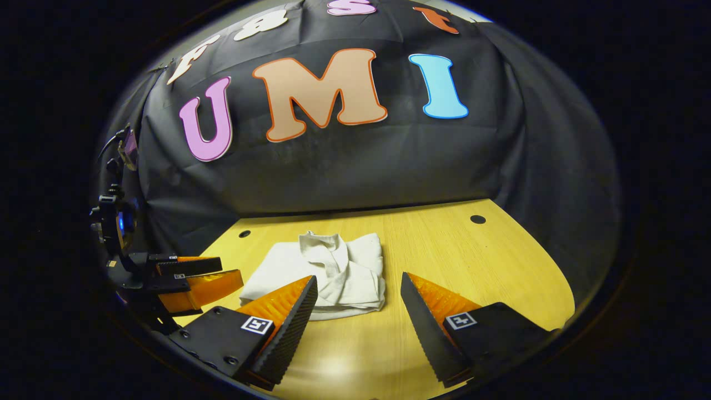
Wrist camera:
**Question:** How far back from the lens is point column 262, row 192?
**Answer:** 59.0 centimeters

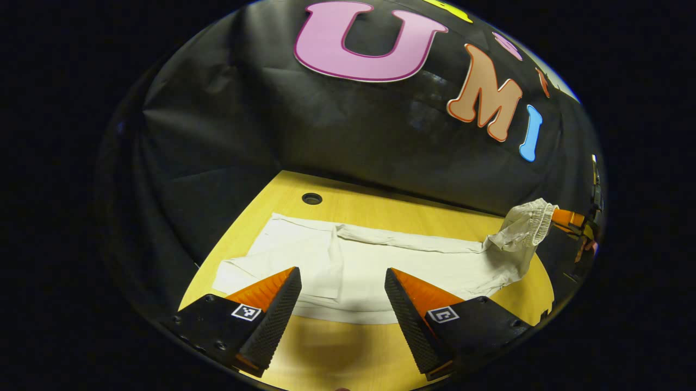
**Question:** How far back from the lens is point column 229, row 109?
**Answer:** 29.5 centimeters

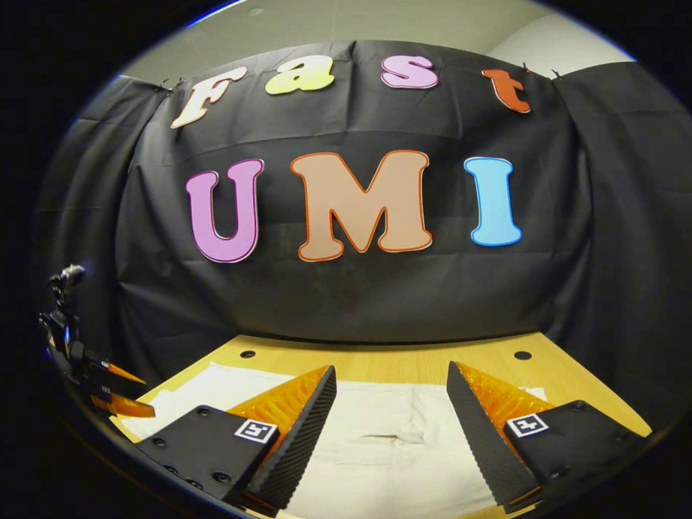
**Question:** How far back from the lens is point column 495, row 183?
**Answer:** 57.6 centimeters

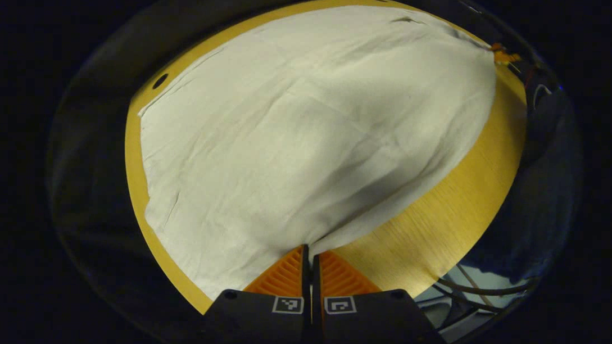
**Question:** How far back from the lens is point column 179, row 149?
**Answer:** 16.3 centimeters

